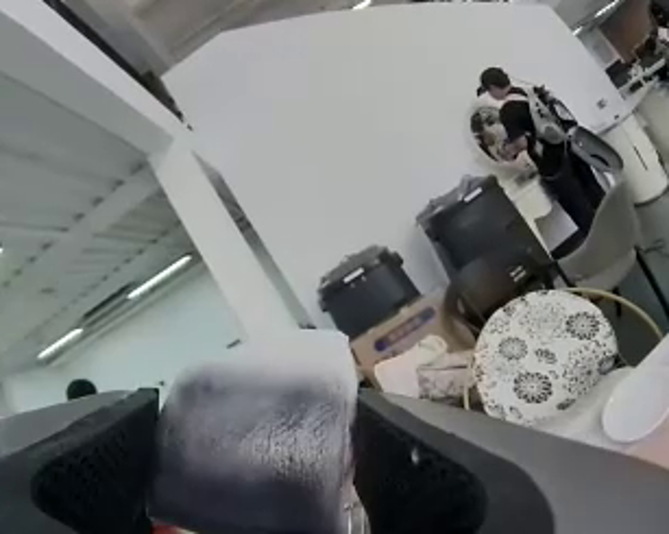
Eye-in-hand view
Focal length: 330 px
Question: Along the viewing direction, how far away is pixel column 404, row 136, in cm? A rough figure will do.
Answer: 271

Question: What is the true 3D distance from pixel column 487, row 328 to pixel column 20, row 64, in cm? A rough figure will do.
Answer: 179

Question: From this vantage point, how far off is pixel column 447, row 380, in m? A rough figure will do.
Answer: 1.15

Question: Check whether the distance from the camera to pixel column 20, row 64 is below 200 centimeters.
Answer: yes

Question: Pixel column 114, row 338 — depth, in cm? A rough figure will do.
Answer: 459

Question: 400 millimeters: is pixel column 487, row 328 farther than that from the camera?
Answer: yes

